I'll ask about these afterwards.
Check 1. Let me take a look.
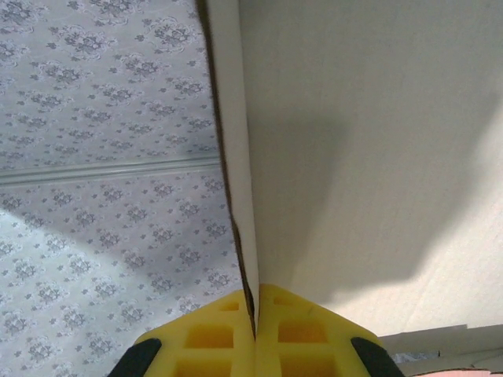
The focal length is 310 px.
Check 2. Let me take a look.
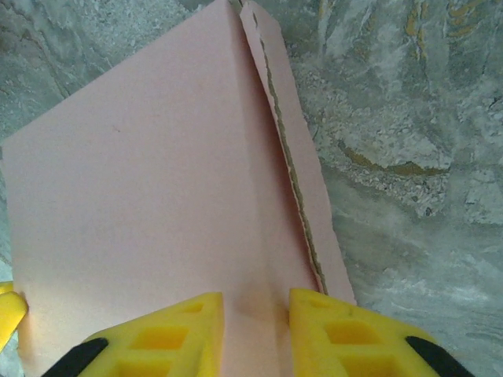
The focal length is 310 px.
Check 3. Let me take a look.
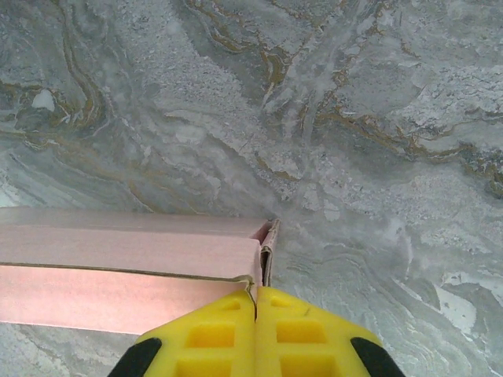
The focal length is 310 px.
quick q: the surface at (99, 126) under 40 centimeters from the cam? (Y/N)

Y.

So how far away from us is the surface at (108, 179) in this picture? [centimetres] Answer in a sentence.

The range from the camera to the surface at (108, 179) is 25 centimeters.

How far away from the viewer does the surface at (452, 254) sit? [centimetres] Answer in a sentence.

The range from the camera to the surface at (452, 254) is 22 centimeters.

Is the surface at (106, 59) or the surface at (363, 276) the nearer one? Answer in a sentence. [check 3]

Of the surface at (363, 276) and the surface at (106, 59), the one nearer the lens is the surface at (363, 276).

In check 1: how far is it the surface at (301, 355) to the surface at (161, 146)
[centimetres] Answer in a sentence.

The distance separating the surface at (301, 355) and the surface at (161, 146) is roughly 73 centimeters.

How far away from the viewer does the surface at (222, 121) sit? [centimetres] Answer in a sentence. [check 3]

As far as I can tell, the surface at (222, 121) is 24 centimeters from the camera.

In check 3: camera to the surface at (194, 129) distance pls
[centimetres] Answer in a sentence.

The surface at (194, 129) has a depth from the camera of 24 centimeters.

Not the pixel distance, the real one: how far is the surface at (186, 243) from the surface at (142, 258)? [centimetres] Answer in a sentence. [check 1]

As the crow flies, the surface at (186, 243) to the surface at (142, 258) is 11 centimeters.

